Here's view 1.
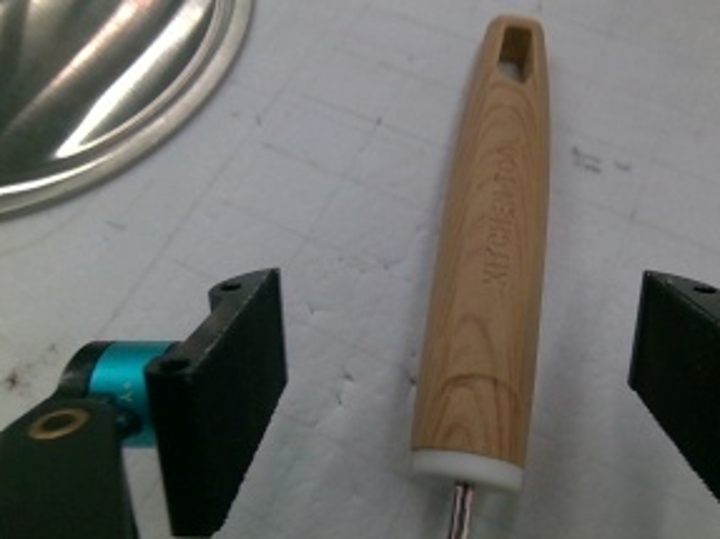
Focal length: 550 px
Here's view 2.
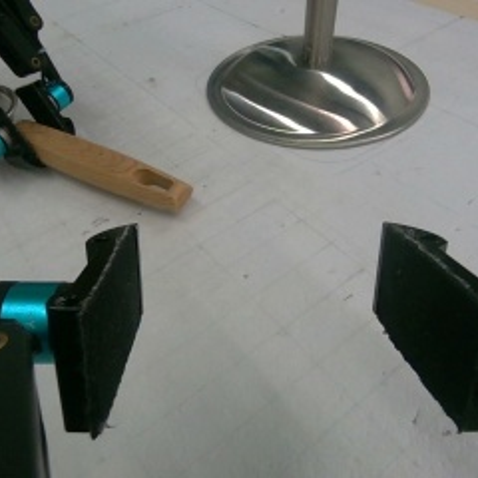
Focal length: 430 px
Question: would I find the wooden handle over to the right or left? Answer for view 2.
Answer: left

